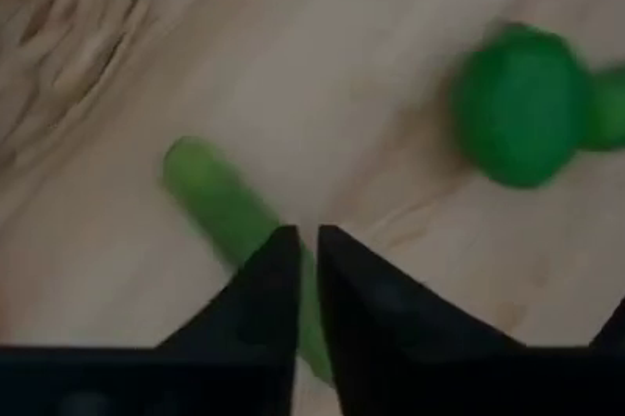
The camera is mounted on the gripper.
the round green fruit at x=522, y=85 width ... 75 millimetres
